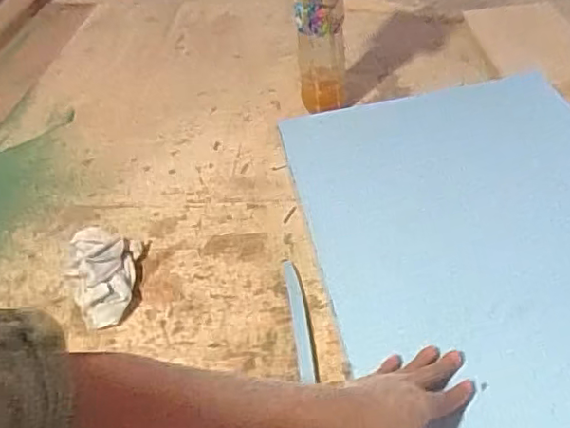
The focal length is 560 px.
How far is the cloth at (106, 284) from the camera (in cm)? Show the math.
Opposite edges: (97, 226), (97, 330)
Physical span ~ 14.3 cm
Apparent span = 330 - 226 = 104 px
Depth = focal length * physical span / apparent span = 560 * 14.3 / 104 = 77.0 cm
